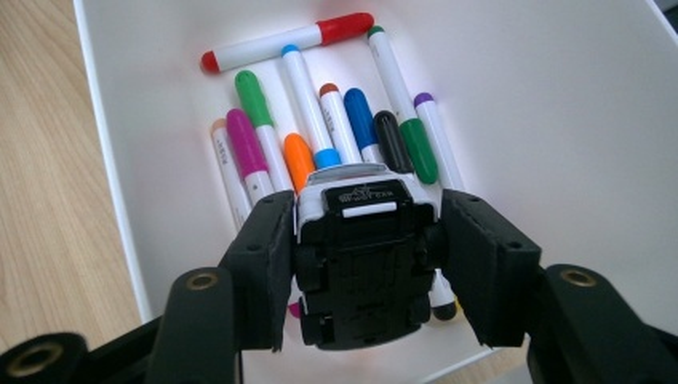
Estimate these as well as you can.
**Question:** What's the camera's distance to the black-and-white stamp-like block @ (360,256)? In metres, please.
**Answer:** Around 0.091 metres.

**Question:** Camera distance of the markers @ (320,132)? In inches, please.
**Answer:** Around 9.6 inches.

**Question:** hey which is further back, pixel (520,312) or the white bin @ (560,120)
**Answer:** The white bin @ (560,120).

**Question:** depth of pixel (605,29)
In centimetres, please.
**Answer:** Around 13.7 centimetres.

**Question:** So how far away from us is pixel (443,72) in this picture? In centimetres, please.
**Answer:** Around 24.4 centimetres.

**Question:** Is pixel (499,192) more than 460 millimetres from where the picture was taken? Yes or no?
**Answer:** No.

